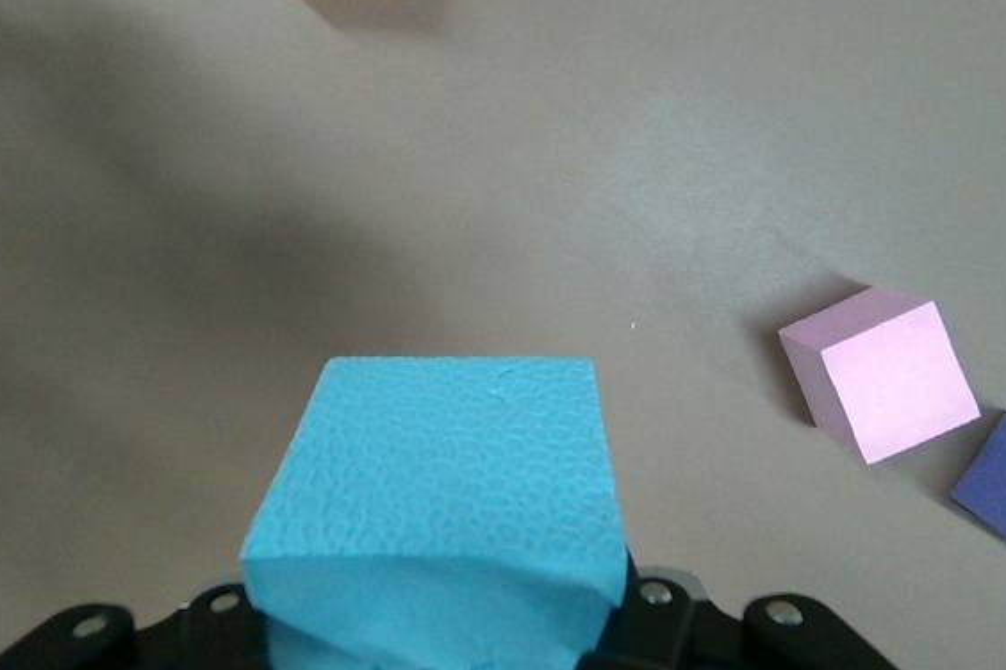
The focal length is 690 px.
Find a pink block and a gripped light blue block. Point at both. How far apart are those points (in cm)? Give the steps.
Pink block: pixel (876, 364), depth ≈ 33.0 cm
Gripped light blue block: pixel (436, 551), depth ≈ 10.5 cm
Gap across the image ≈ 18.9 cm
Depth gap = 33.0 - 10.5 = 22.5 cm
Straight-line distance = √(gap across the image² + depth gap²) = √(18.9² + 22.5²) = 29.4 cm
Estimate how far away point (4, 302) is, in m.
0.395
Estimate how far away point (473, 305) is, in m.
0.389
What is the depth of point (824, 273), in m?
0.382
